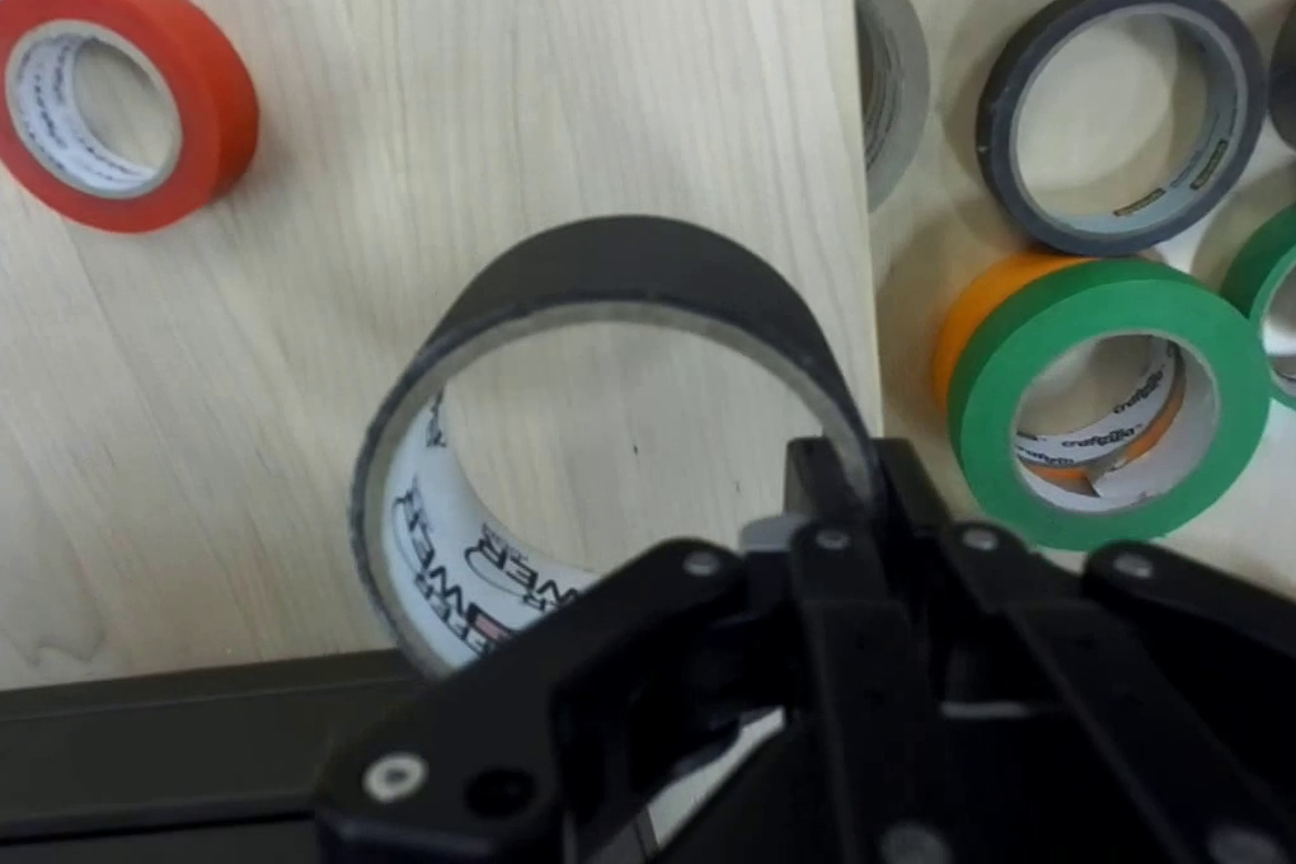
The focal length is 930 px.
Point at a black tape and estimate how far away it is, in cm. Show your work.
Position in the image: (1113, 233)
Opposite edges: (977, 118), (1263, 118)
Apparent size = 1263 - 977 = 286 px
Real size ≈ 9.8 cm
Depth = focal length · real size / apparent size = 930 · 9.8 / 286 = 31.9 cm
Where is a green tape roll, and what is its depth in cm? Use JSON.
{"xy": [1102, 300], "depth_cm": 33.4}
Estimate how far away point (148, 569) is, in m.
0.275
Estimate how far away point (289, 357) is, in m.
0.241
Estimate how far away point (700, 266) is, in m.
0.162
